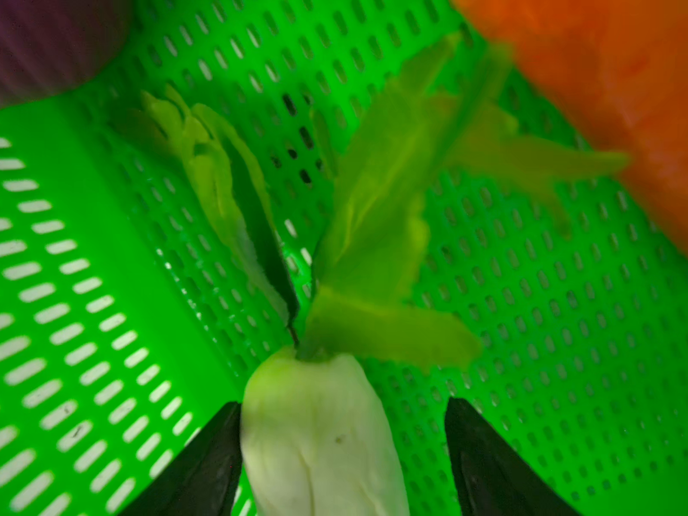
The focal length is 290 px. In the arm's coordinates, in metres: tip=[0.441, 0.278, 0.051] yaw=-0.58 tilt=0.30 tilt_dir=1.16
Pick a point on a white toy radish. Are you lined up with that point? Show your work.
White toy radish: pixel (319, 438)
Where the gripper would land: (338, 415)
Gap right in the image: about -0.005 m
Gap up in the image: about 0.004 m
Image right, in the arm's axes = (cos(yaw), sin(yaw)) = (cos(-0.58), sin(-0.58)) = (0.836, -0.548)
Image up, in the arm's axes = (-sin(yaw), cos(yaw)) = (0.548, 0.836)
Move = gap right * image right + gap up * image up = -0.005 * (0.836, -0.548) + 0.004 * (0.548, 0.836) = (-0.002, 0.006) m
New position = tip + move = (0.441, 0.278) + (-0.002, 0.006) = (0.439, 0.284) m
Length of the move = sqrt((-0.002)^2 + 0.006^2) = 0.006 m
Lined up (within 0.02 m)? 0.006 < 0.02, so yes
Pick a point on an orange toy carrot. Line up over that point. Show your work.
Orange toy carrot: pixel (649, 112)
Where the gripper would land: (338, 415)
Gap right in the image: about 0.087 m
Gap up in the image: about 0.087 m
Image right, in the arm's axes = (cos(yaw), sin(yaw)) = (cos(-0.58), sin(-0.58)) = (0.836, -0.548)
Image up, in the arm's axes = (-sin(yaw), cos(yaw)) = (0.548, 0.836)
Move = gap right * image right + gap up * image up = 0.087 * (0.836, -0.548) + 0.087 * (0.548, 0.836) = (0.120, 0.025) m
New position = tip + move = (0.441, 0.278) + (0.120, 0.025) = (0.561, 0.303) m
Length of the move = sqrt(0.120^2 + 0.025^2) = 0.123 m
Lined up before moving (within 0.02 m)? 0.123 >= 0.02, so no
